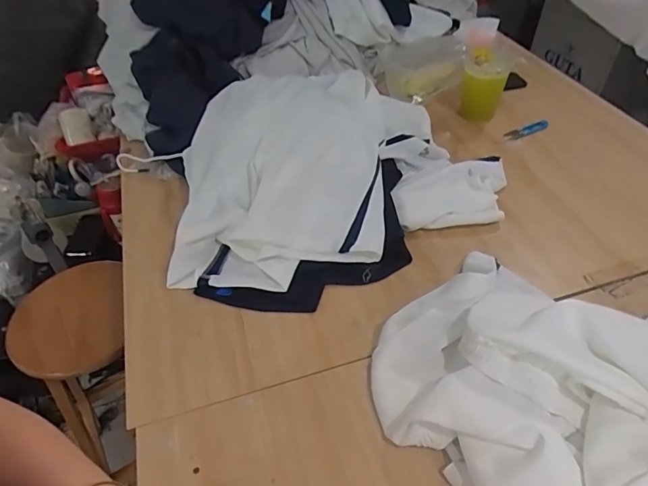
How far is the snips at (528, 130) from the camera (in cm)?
109.9
